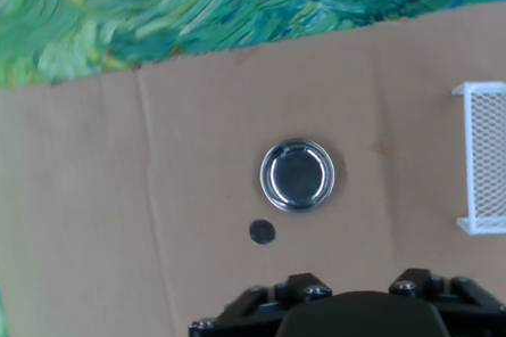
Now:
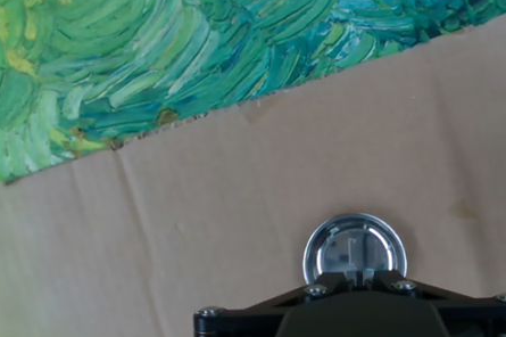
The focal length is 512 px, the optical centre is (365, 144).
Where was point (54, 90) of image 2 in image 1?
[95, 19]
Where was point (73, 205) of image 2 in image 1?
[99, 105]
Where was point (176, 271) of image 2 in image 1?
[168, 163]
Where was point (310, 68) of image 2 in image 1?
[286, 31]
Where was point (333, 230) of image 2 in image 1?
[286, 149]
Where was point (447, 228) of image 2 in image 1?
[368, 159]
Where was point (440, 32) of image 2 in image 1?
[384, 19]
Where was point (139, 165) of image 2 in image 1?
[151, 82]
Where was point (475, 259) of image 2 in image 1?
[385, 184]
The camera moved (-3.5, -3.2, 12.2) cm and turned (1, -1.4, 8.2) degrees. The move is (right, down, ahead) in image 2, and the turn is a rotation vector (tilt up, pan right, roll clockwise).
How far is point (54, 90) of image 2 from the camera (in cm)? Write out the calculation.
Match in image 1: (95, 19)
Lens distortion: small
With the camera's turn undone = (95, 19) rotated by (-1, 1.4, -8.2) degrees = (98, 68)
Disparity in x = 98 - 54 = 44 px
Pixels from centre = 98 - 365 = -267 px
Depth = (focal length × move right - pixels from centre × move ahead) / disparity = (512 × (-3.5) - (-267) × 12.2) / 44 = (-1792 - (-3257.4)) / 44 = 1465.4 / 44 = 33.3 cm
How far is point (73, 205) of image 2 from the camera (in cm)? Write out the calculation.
Match in image 1: (99, 105)
Lens distortion: small
With the camera's turn undone = (99, 105) rotated by (-1, 1.4, -8.2) degrees = (113, 151)
Disparity in y = 151 - 205 = -54 px
Pixels from centre = 151 - 144 = 7 px
Depth = (focal length × move down - pixels from centre × move ahead) / disparity = (512 × (-3.2) - 7 × 12.2) / (-54) = (-1638.4 - 85.4) / (-54) = -1723.8 / (-54) = 31.9 cm
